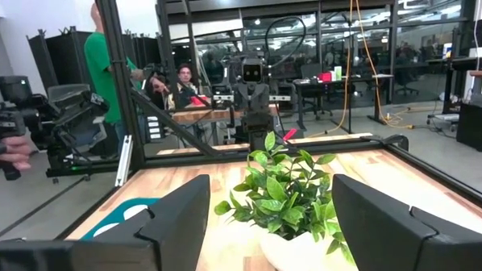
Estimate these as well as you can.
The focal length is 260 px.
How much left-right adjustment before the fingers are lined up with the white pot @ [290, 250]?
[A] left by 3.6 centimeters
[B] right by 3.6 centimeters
B
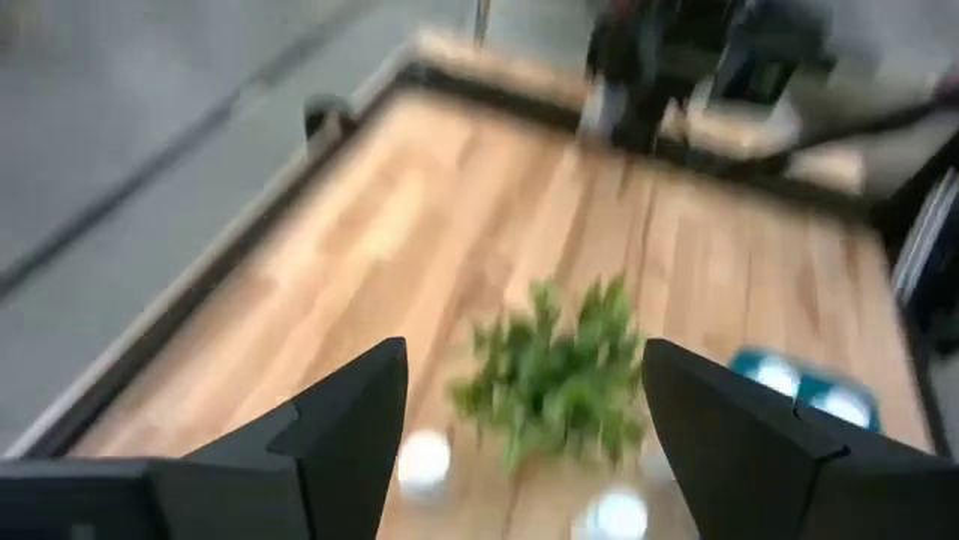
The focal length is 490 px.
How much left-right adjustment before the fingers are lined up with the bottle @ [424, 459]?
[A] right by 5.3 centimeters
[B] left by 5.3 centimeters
B
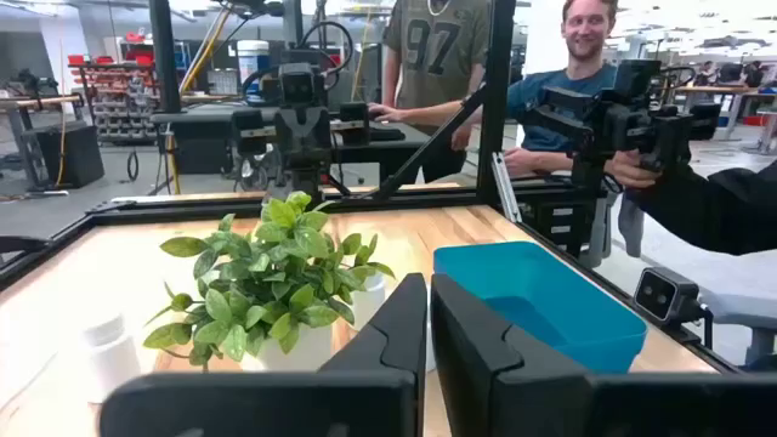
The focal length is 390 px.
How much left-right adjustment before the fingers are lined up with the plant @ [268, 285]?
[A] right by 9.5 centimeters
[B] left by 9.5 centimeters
B
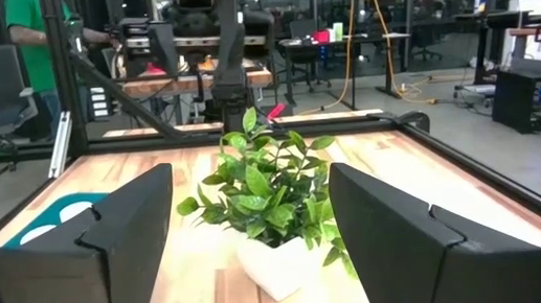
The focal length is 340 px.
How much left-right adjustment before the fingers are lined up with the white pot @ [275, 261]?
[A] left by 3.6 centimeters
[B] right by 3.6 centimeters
B
